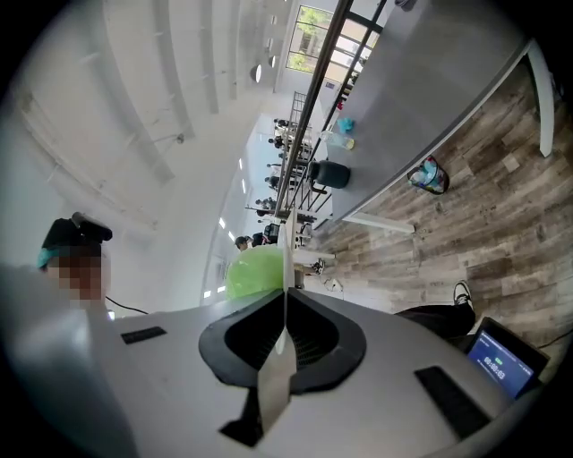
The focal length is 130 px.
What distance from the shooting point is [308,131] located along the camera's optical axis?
3889 mm

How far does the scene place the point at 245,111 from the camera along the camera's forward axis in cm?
357.3

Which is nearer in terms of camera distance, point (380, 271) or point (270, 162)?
point (380, 271)

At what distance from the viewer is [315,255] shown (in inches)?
93.17

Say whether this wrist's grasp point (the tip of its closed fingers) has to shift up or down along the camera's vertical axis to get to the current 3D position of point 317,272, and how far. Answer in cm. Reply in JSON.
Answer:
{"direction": "down", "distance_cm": 74.9}

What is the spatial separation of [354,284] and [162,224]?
331.8 centimetres

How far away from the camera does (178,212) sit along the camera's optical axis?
228.4 cm

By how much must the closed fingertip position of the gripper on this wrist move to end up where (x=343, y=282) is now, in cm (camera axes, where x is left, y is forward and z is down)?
(-74.4, 147.7, 66.3)

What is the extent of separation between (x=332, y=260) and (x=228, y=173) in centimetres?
288.0

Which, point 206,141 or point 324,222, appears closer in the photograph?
point 324,222

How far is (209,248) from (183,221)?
0.75 metres

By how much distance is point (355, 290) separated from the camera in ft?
4.33

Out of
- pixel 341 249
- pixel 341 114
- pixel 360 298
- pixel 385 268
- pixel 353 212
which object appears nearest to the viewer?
pixel 353 212

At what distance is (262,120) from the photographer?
421.5 cm

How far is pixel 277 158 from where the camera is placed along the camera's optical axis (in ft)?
15.36

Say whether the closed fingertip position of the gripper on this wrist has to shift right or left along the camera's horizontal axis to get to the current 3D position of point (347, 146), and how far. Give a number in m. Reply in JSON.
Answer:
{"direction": "right", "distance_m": 0.321}

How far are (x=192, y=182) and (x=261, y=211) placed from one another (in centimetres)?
168.9

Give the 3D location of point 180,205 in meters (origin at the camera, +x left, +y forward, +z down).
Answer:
(2.135, 2.326, -0.429)

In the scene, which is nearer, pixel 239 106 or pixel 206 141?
pixel 206 141

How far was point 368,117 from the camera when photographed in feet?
1.57

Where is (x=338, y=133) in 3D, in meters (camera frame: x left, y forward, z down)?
(-0.364, 0.787, -0.636)

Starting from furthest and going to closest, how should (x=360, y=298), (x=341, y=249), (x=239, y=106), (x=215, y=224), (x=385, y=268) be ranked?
(x=239, y=106) > (x=215, y=224) > (x=341, y=249) > (x=360, y=298) > (x=385, y=268)

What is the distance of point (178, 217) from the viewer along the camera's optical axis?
226.4 cm

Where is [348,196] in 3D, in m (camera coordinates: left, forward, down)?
(-0.299, 0.600, -0.143)

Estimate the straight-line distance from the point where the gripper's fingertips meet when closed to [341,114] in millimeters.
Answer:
1132

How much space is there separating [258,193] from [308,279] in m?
3.34

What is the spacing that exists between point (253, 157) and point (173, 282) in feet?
14.93
